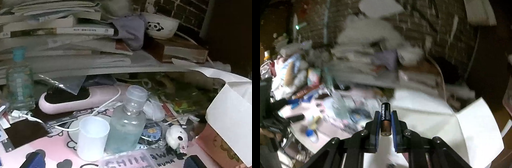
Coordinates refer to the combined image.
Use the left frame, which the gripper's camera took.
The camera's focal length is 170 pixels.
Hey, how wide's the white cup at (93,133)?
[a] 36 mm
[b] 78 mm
[a]
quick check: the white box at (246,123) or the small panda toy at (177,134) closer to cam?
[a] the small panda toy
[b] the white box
[b]
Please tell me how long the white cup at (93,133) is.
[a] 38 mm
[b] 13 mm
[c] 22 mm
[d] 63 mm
[d]
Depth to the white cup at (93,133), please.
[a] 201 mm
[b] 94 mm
[a]
